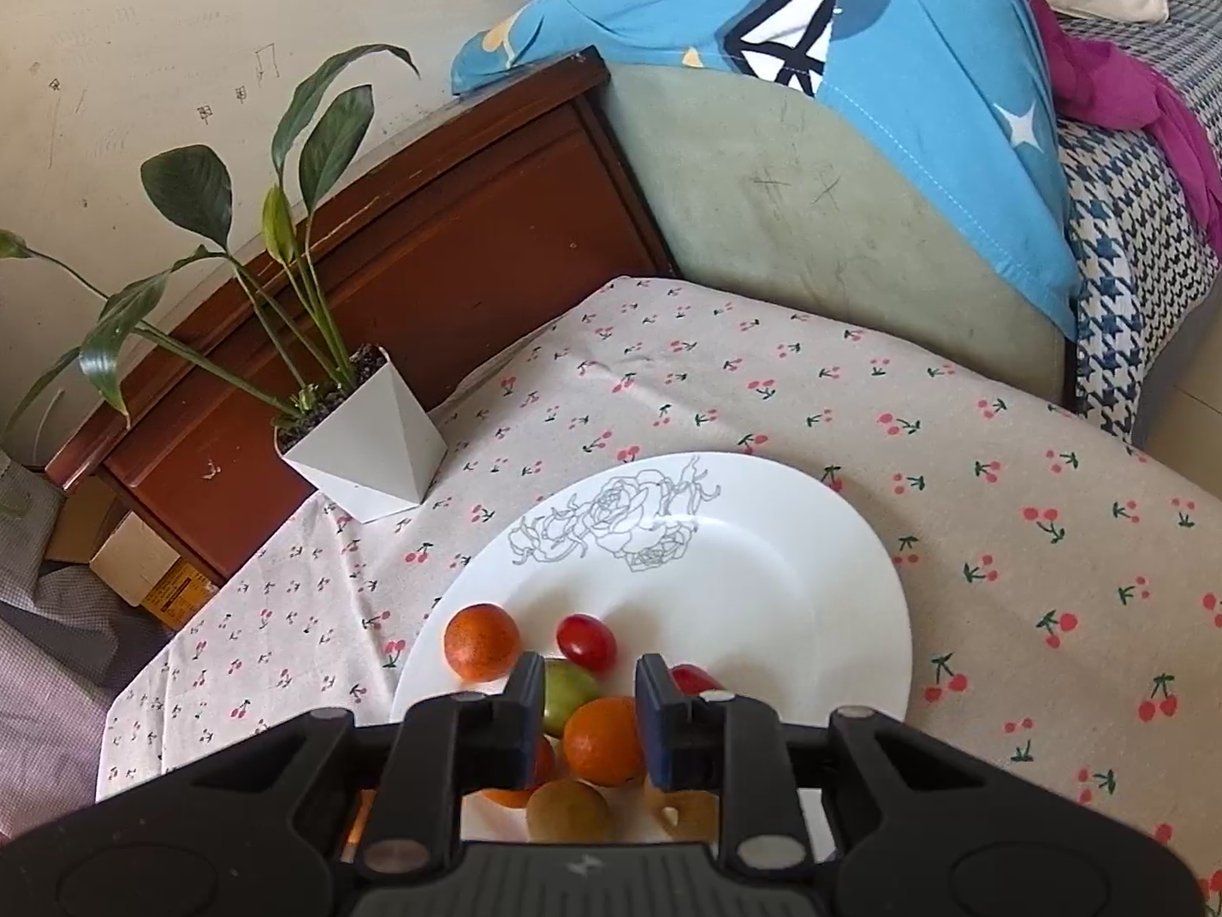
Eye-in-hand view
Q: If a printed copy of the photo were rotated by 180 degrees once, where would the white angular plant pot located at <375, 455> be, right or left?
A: Right.
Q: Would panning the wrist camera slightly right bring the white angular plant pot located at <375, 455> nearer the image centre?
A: No.
